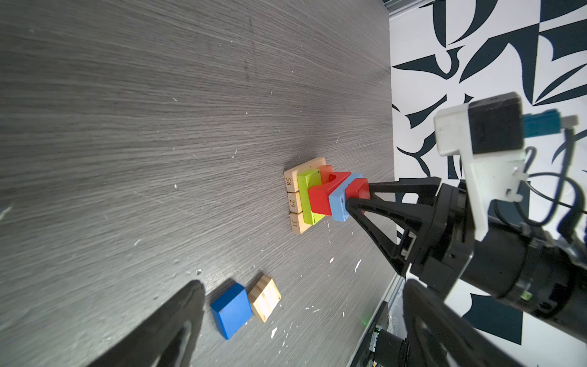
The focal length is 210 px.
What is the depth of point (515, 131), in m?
0.122
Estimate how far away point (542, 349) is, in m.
0.534
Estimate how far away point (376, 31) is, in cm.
49.3
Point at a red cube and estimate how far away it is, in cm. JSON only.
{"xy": [357, 187], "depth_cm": 21.6}
